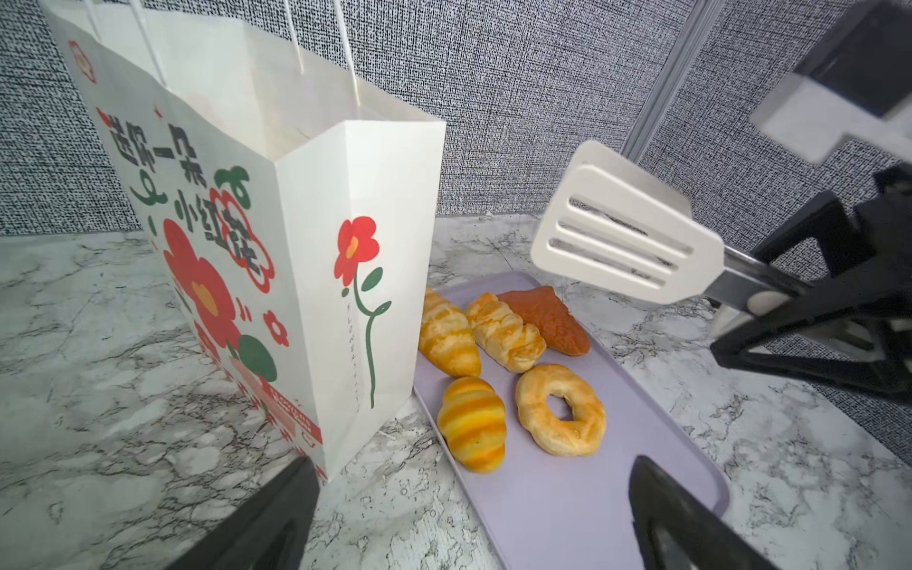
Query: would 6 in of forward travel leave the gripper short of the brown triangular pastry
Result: yes
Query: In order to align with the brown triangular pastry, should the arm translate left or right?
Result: right
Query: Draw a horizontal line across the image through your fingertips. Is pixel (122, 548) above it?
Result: no
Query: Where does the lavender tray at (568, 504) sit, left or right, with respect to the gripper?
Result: right
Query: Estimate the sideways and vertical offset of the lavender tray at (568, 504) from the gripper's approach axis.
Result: 3.8 in to the right; 8.7 in down
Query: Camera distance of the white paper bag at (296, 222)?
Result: 5.0 in
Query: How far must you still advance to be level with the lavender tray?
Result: 5.0 in
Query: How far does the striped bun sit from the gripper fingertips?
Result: 8.4 in
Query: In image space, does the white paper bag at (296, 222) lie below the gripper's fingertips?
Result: no
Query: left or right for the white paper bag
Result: left
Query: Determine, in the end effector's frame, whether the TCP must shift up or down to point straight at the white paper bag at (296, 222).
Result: up
